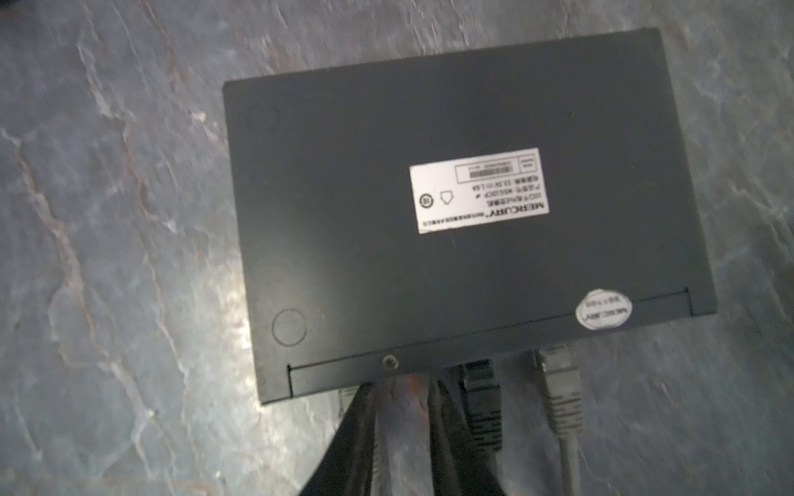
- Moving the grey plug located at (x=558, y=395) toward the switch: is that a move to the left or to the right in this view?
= left
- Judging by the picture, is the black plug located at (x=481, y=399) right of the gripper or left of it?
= right
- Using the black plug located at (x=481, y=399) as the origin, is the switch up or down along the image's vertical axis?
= up
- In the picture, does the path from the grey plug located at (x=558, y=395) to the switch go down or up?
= up
